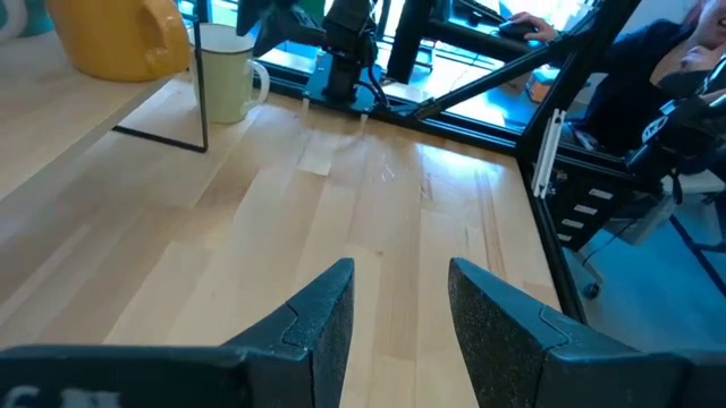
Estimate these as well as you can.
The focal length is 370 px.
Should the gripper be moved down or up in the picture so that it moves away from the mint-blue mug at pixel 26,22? Down
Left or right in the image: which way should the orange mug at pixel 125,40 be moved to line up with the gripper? Right
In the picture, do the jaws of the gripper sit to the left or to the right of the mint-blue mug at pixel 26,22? Right
